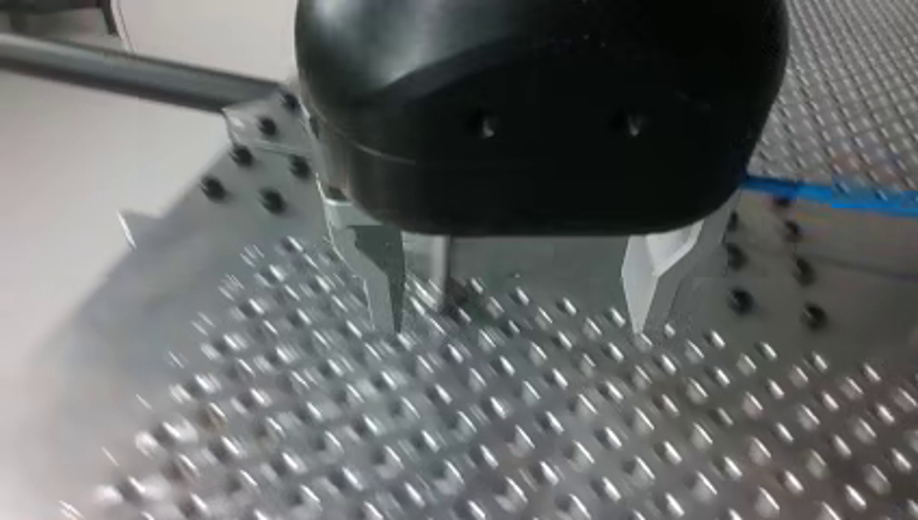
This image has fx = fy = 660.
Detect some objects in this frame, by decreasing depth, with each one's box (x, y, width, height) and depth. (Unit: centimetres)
gray metal rod: [0, 35, 284, 78]; 45.7 cm
black bolt: [258, 117, 19, 19]; 34.9 cm
black bolt: [784, 221, 17, 22]; 32.9 cm
black bolt: [232, 145, 21, 22]; 32.7 cm
black bolt: [290, 156, 22, 24]; 32.5 cm
black bolt: [199, 176, 26, 26]; 30.6 cm
black bolt: [725, 243, 22, 28]; 30.6 cm
black bolt: [260, 188, 26, 26]; 30.5 cm
black bolt: [792, 258, 24, 28]; 30.3 cm
black bolt: [727, 288, 26, 26]; 28.0 cm
black bolt: [801, 303, 26, 26]; 27.6 cm
gray metal rod: [431, 236, 22, 76]; 25.3 cm

